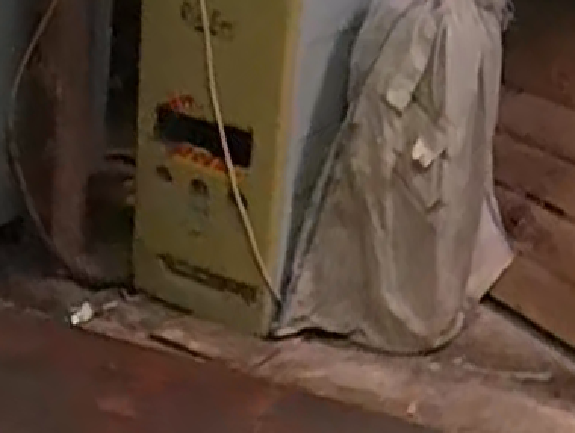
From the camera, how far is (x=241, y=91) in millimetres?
1547

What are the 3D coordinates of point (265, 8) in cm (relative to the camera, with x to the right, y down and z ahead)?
(-3.1, -29.5, 146.5)

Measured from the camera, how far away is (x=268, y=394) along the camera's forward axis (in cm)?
153.8

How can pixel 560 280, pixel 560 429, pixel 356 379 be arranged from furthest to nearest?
pixel 560 280 > pixel 356 379 > pixel 560 429

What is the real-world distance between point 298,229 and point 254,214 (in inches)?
2.88

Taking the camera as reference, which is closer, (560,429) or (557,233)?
(560,429)

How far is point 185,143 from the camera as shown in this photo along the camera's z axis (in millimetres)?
1634

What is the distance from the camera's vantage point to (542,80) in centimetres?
177.1

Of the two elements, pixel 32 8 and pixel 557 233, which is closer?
pixel 32 8

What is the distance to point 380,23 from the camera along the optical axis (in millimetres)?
1523

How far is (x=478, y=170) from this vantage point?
1.606m

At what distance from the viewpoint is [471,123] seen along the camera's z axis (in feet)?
5.070

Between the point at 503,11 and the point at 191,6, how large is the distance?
465 mm

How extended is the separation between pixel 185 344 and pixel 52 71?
1.688 ft

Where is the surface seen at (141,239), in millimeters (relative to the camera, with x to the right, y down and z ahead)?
(-254, 41, 1807)

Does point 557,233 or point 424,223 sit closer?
point 424,223

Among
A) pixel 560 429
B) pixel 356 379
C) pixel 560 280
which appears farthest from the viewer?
pixel 560 280

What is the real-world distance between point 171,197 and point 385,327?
409 mm

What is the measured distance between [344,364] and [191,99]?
1.632 feet

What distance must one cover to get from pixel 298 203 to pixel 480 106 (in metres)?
0.310

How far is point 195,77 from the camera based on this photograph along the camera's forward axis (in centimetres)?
155.1

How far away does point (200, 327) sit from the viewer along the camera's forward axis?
5.814ft

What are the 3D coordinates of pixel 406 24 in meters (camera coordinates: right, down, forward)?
(0.171, -0.276, 1.497)
